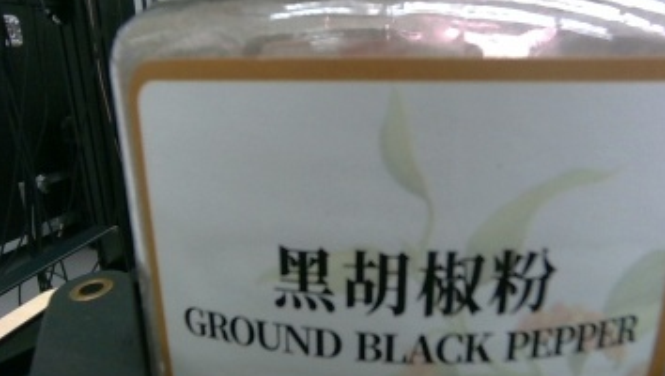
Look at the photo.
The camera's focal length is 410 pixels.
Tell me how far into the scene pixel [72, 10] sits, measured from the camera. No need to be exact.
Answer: 98 centimeters.
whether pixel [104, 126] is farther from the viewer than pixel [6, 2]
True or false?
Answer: True.
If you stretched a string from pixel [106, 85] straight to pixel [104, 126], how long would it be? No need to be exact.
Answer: 12 centimeters.
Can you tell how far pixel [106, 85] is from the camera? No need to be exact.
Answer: 108 centimeters.
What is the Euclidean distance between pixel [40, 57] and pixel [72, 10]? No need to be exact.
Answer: 14 centimeters.
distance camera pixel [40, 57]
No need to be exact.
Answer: 100 centimeters.
